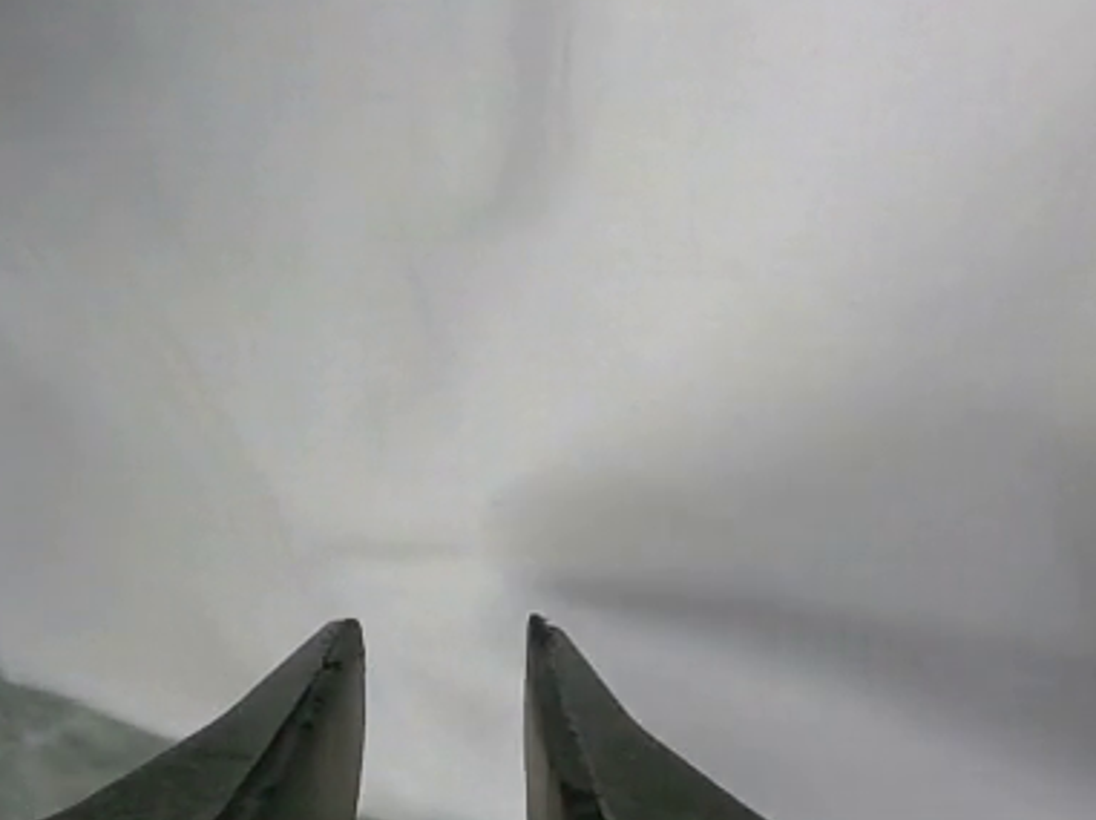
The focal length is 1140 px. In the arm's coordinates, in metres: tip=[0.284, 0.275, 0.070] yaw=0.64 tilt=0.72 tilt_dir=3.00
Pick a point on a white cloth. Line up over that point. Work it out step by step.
White cloth: at (798, 260)
Spot straight below the gripper: (623, 515)
Error right in the image ~ 0.024 m
Error up in the image ~ 0.043 m
Image right, in the arm's axes = (cos(yaw), sin(yaw)) = (cos(0.64), sin(0.64)) = (0.802, 0.597)
Image up, in the arm's axes = (-sin(yaw), cos(yaw)) = (-0.597, 0.802)
Move = error right * image right + error up * image up = 0.024 * (0.802, 0.597) + 0.043 * (-0.597, 0.802) = (-0.006, 0.049) m
New position = tip + move = (0.284, 0.275) + (-0.006, 0.049) = (0.278, 0.324) m
Distance to move = sqrt((-0.006)**2 + 0.049**2) = 0.049 m
Lined up before the move (within 0.02 m)? 0.049 >= 0.02, so no
